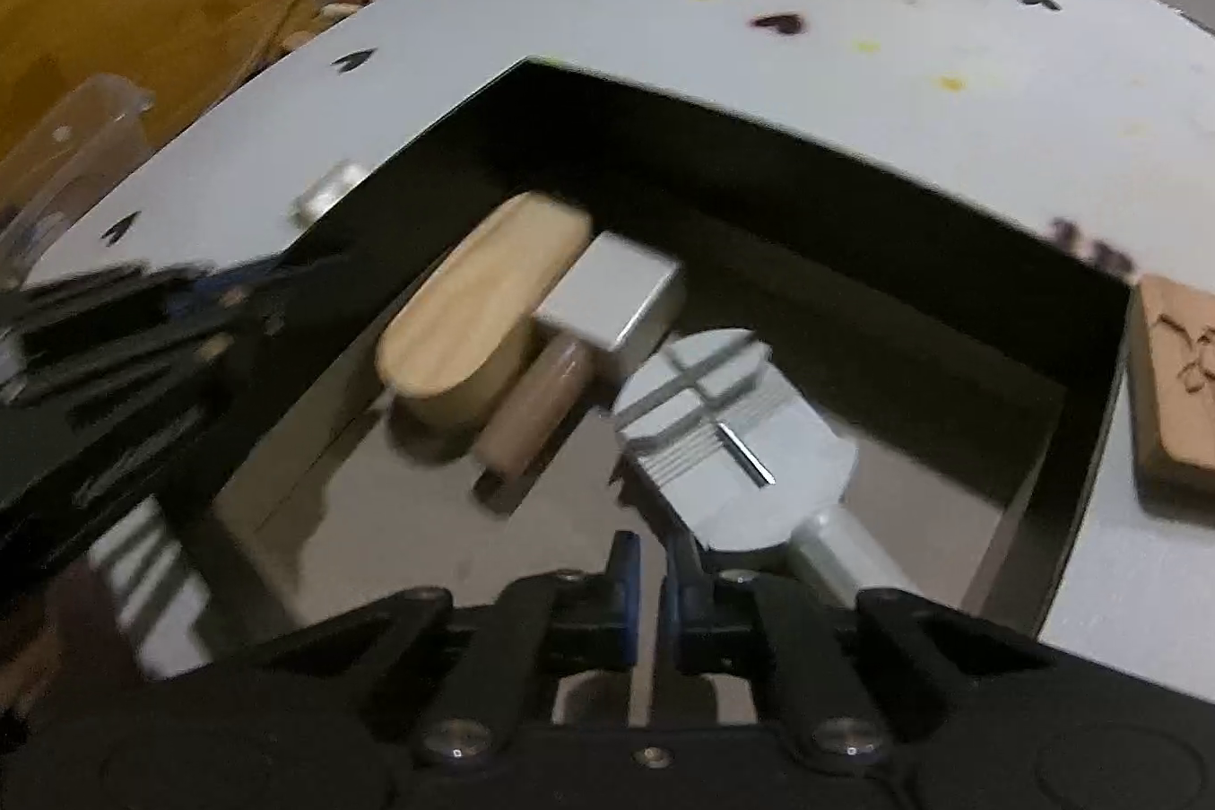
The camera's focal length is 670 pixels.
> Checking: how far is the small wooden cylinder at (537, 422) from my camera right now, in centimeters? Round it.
The small wooden cylinder at (537, 422) sits about 18 centimeters away.
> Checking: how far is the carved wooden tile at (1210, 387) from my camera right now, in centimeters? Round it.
The carved wooden tile at (1210, 387) sits about 16 centimeters away.
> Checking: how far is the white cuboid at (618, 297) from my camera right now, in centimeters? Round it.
The white cuboid at (618, 297) sits about 20 centimeters away.
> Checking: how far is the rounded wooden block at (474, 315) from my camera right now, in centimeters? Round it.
The rounded wooden block at (474, 315) sits about 19 centimeters away.
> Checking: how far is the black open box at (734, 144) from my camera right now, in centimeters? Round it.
The black open box at (734, 144) sits about 18 centimeters away.
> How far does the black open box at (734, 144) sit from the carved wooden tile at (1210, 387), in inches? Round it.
I'd say 7 inches.
